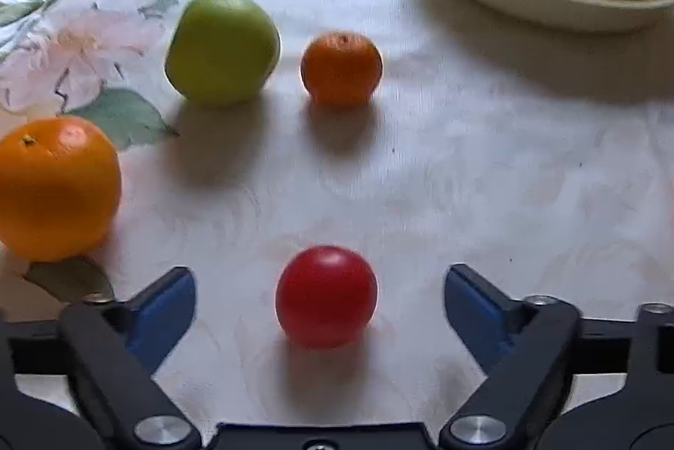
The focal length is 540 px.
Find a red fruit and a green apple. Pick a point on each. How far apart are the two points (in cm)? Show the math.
Red fruit: pixel (325, 293), depth ~ 14.8 cm
Green apple: pixel (226, 43), depth ~ 21.5 cm
Difference in the image plane ~ 9.4 cm
Depth difference = 21.5 - 14.8 = 6.7 cm
Straight-line distance = sqrt(difference in the image plane**2 + depth difference**2) = sqrt(9.4**2 + 6.7**2) = 11.5 cm
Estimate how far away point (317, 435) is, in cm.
6.2
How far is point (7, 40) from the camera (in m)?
0.641
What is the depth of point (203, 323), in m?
0.168
